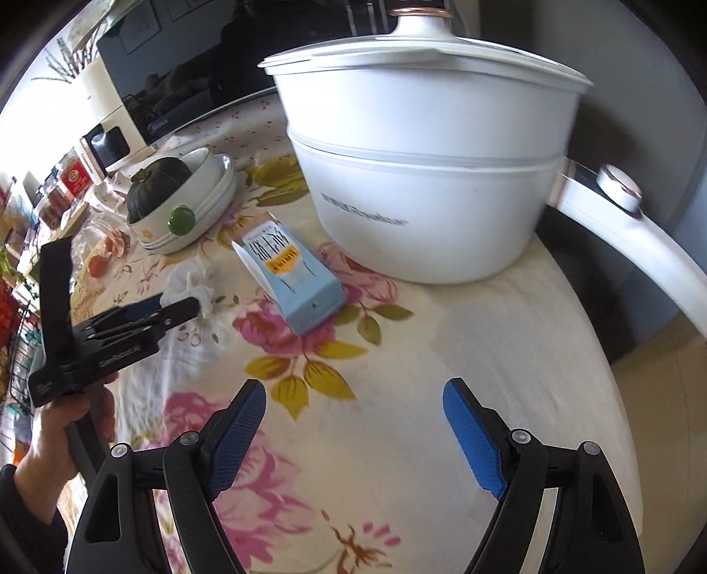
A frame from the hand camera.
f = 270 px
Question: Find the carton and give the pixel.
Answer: (296,277)

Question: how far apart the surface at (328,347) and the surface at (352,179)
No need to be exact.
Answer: Around 119 millimeters.

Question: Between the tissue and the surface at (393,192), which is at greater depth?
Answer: The tissue.

